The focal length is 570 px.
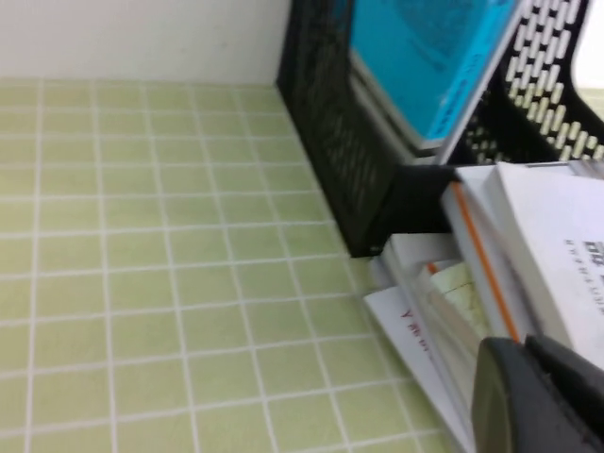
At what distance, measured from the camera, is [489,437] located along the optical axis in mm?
102

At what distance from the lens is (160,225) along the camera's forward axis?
43.3 centimetres

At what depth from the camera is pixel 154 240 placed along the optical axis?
42.2 centimetres

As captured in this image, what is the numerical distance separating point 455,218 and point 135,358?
231 millimetres

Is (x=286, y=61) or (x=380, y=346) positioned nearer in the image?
(x=380, y=346)

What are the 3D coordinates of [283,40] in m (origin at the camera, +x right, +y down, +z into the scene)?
(-0.012, -0.183, 0.538)

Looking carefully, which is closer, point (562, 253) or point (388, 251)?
point (562, 253)

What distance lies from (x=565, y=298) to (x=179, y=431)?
23.8 centimetres

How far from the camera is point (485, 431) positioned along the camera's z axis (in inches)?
4.16

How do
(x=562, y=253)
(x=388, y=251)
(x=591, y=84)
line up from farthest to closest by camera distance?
(x=591, y=84), (x=388, y=251), (x=562, y=253)

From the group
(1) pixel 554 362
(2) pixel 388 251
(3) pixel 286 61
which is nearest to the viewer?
(1) pixel 554 362

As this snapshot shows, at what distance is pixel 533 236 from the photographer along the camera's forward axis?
1.159 ft

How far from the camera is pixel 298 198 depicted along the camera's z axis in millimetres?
483

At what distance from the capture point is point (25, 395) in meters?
0.33

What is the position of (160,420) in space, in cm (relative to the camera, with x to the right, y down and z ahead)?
(-8.1, 11.0, 34.1)

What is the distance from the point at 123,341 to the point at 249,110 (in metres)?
0.26

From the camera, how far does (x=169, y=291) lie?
39.8 cm

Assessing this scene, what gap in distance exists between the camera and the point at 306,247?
17.73 inches

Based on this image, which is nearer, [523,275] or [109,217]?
[523,275]

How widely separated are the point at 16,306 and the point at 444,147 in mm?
297

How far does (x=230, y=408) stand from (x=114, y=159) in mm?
228

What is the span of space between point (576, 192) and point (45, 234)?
36.4 cm

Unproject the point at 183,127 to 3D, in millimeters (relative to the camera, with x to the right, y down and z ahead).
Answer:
(-100, -94, 506)
